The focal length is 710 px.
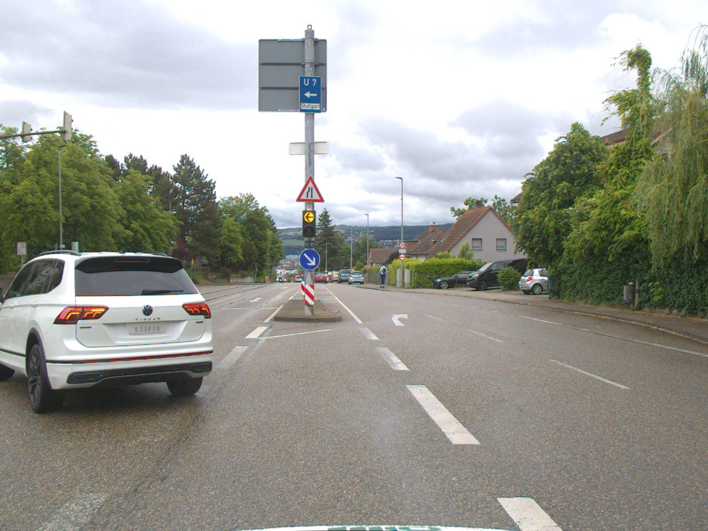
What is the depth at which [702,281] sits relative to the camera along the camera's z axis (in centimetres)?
2176

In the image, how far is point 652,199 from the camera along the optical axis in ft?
64.7

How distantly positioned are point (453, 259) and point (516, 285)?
11.0 m

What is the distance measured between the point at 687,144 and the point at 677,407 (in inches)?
484

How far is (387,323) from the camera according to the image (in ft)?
63.6

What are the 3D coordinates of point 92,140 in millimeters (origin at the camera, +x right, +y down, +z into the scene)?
(-26427, -12037, 71904)

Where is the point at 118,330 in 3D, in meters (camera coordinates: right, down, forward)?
(-2.29, 0.61, 6.95)

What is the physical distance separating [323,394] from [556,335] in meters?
9.53

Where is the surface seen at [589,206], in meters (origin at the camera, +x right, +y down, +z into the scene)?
(9.31, -2.22, 28.35)

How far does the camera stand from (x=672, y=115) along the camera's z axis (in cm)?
2036

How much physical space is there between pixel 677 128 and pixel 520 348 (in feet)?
35.1

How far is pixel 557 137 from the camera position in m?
34.7

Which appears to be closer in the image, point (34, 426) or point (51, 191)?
point (34, 426)

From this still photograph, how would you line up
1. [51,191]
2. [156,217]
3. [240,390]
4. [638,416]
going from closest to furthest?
[638,416] < [240,390] < [51,191] < [156,217]

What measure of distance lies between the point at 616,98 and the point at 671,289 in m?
6.81

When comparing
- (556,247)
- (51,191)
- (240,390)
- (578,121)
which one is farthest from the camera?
(51,191)

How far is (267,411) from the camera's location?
289 inches

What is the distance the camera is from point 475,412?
24.8 ft

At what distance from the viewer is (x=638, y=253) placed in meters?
25.2

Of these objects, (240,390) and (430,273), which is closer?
(240,390)

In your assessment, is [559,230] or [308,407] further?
[559,230]

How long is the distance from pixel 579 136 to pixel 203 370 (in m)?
29.8

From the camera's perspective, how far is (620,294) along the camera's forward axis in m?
27.5
